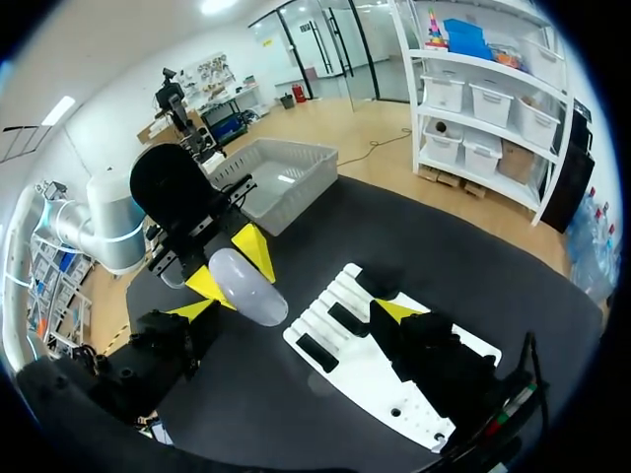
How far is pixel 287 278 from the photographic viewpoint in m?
0.351

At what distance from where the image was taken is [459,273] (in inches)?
9.94

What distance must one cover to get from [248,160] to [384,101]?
130.86 inches

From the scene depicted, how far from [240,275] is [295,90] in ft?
15.620

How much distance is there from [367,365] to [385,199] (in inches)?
12.28

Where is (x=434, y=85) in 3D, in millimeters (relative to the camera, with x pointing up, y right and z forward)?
(928, 841, 890)

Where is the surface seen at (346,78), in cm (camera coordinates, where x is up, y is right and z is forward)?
(246.4, 70.8, 267.7)

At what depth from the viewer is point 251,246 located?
0.136 m

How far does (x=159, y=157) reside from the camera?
143 millimetres

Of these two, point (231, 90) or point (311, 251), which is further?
point (231, 90)

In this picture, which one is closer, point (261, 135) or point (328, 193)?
point (328, 193)

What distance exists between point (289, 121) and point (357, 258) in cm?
341.6

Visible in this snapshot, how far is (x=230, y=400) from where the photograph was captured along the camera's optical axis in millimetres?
226

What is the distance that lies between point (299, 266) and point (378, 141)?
82.68 inches

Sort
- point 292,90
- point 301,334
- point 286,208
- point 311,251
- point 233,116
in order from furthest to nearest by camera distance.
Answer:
point 292,90 > point 233,116 > point 286,208 > point 311,251 > point 301,334

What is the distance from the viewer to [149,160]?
137 millimetres

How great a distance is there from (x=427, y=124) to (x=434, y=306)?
150.0 centimetres

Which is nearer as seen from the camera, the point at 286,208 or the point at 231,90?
the point at 286,208

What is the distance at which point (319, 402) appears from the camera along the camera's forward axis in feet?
0.667

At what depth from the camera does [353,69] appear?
268.9cm

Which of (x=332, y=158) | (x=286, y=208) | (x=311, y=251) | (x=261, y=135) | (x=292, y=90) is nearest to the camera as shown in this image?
(x=311, y=251)

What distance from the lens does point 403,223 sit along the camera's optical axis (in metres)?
0.351

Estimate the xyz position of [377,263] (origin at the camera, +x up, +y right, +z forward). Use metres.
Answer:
(-0.054, 0.119, 0.317)
